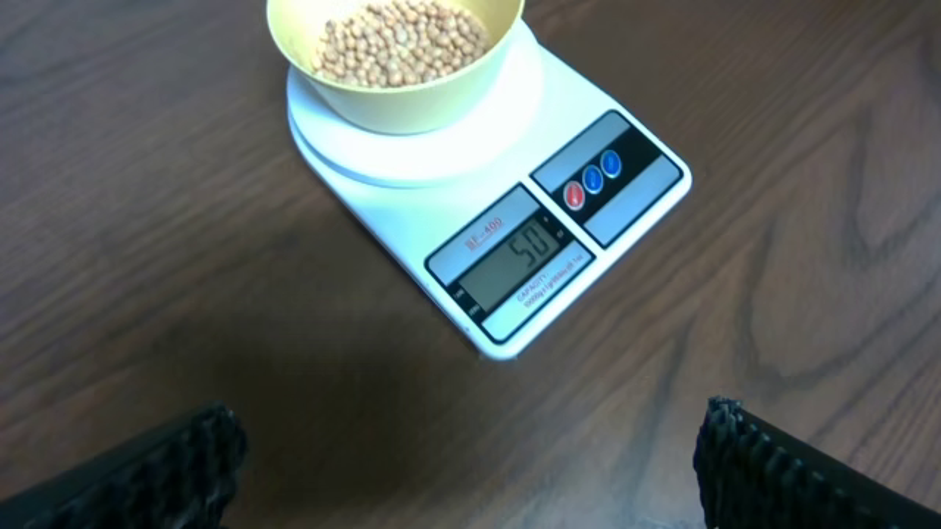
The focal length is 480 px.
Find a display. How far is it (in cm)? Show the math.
Position in the image: (527, 249)
Edges: (472, 296), (547, 232)
Apparent size = sqrt((547 - 472)**2 + (296 - 232)**2) = 99 px
Actual size ~ 5.0 cm
Distance from the camera = focal length * actual size / apparent size = 480 * 5.0 / 99 = 24.2 cm
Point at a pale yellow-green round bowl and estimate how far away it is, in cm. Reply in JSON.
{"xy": [416, 109], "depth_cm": 21.3}
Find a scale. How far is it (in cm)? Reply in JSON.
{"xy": [507, 200], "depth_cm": 24.3}
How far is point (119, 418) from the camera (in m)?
0.221
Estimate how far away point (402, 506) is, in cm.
20.5
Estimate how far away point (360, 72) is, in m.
0.236
